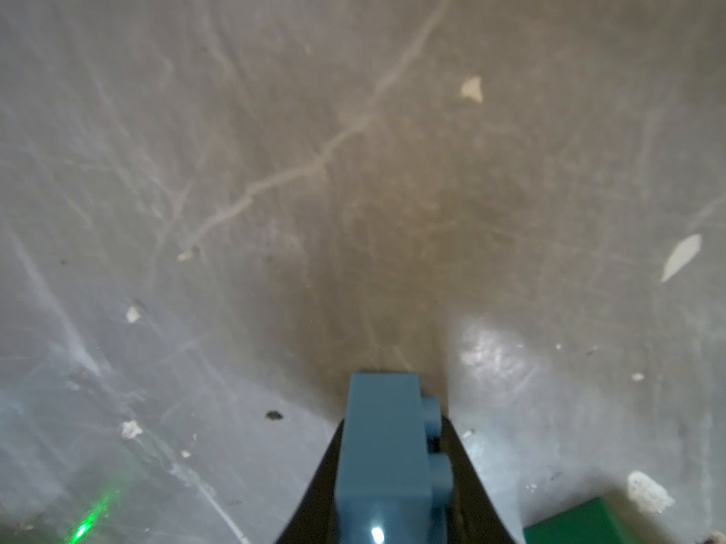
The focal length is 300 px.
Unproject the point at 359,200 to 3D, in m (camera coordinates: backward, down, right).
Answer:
(-0.069, -0.015, -0.001)

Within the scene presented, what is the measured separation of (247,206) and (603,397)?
10.7 centimetres

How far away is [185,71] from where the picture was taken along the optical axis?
0.210 ft

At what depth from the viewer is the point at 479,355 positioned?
0.268ft

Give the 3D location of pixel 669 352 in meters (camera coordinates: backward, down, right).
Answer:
(-0.074, 0.020, 0.081)

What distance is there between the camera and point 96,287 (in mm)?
90

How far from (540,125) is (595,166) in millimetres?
15

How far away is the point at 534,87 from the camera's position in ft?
0.182

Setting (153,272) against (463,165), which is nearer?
(463,165)

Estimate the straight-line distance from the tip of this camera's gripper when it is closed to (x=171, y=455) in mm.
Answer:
81

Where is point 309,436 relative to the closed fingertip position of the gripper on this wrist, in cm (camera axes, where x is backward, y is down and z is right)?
(-0.8, 0.3, -2.6)

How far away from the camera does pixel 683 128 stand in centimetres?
5.4

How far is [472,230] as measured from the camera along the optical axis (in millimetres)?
68

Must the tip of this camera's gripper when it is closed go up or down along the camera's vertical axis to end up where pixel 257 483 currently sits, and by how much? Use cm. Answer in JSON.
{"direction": "down", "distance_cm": 2.5}

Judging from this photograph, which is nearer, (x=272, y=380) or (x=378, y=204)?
(x=378, y=204)

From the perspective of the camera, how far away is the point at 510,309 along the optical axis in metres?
0.075

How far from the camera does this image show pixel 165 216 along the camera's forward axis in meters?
0.078

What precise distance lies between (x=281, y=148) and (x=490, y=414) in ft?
0.293

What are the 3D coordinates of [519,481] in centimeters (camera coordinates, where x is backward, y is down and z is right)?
(-10.0, 6.6, 5.3)

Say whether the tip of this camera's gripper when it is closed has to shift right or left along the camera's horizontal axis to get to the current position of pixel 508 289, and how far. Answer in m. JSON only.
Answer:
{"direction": "right", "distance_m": 0.028}

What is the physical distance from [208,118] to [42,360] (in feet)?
0.313

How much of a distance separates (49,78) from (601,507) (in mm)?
186

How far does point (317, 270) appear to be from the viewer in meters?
0.078

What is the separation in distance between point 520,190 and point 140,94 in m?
0.083
